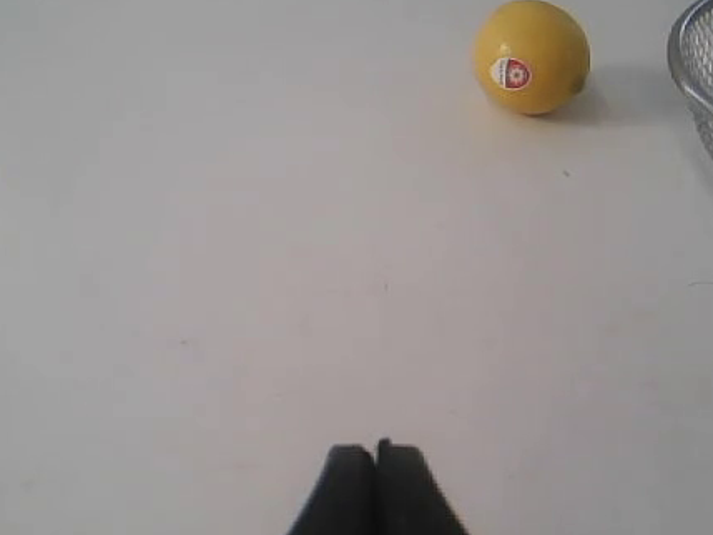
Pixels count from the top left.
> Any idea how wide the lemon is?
Measured across, the lemon comes to 58 millimetres.
